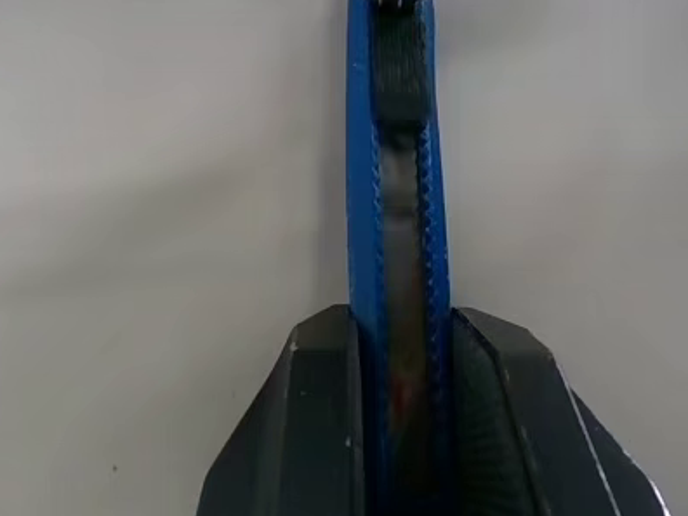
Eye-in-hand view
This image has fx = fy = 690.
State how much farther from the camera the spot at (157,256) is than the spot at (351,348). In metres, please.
About 0.031 m

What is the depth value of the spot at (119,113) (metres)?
About 0.118 m

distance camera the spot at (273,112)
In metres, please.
About 0.117 m

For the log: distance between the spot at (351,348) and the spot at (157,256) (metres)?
About 0.044 m

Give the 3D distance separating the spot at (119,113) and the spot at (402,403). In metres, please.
About 0.070 m

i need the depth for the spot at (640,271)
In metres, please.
About 0.108 m

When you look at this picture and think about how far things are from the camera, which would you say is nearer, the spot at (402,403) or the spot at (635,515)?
The spot at (635,515)

